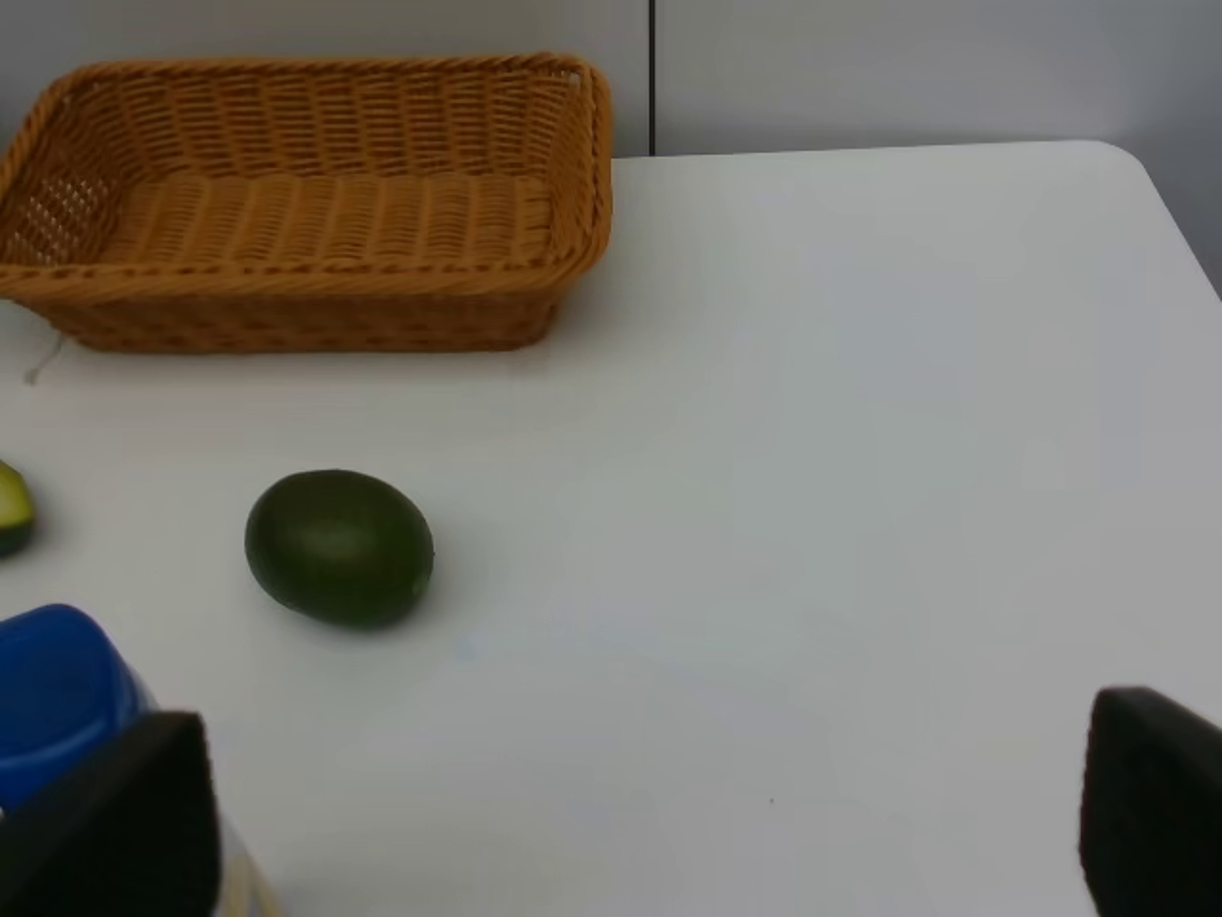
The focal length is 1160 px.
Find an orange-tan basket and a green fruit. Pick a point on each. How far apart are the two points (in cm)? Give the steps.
Orange-tan basket: at (197, 205), depth ≈ 65.8 cm
Green fruit: at (337, 543), depth ≈ 42.7 cm
Gap across the image ≈ 21.8 cm
Depth gap = 65.8 - 42.7 = 23.1 cm
Total distance = √(gap across the image² + depth gap²) = √(21.8² + 23.1²) = 31.8 cm
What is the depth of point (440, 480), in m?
0.512
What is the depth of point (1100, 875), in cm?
11.5
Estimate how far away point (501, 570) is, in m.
0.478
